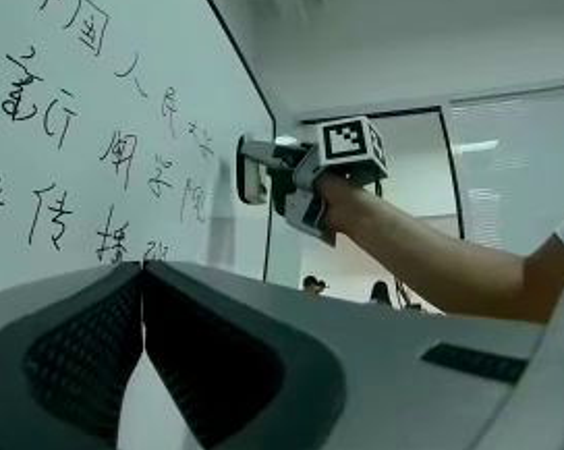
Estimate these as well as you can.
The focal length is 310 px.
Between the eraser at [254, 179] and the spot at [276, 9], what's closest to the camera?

the eraser at [254, 179]

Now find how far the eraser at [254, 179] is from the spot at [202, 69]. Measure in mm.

192 mm

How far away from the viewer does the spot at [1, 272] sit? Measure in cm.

15.8 cm

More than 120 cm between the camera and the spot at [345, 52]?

yes

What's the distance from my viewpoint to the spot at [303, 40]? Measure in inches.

89.1 in

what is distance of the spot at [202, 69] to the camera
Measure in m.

0.444 m

